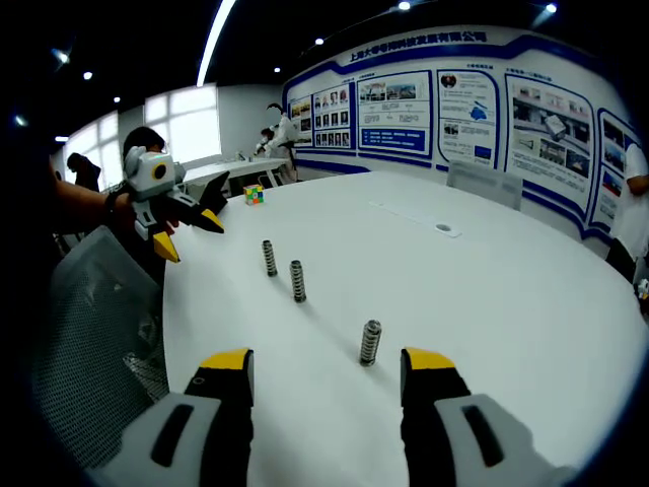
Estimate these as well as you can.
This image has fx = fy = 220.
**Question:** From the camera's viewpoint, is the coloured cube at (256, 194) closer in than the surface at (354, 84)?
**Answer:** Yes

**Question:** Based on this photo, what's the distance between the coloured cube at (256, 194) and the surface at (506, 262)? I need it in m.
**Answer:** Approx. 0.73 metres

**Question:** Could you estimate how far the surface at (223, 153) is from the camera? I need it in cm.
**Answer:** Approx. 370 centimetres

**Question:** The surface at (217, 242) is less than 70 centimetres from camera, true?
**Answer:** Yes

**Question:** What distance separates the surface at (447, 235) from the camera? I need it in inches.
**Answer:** Approx. 17 inches

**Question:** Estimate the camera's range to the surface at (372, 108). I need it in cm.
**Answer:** Approx. 224 centimetres

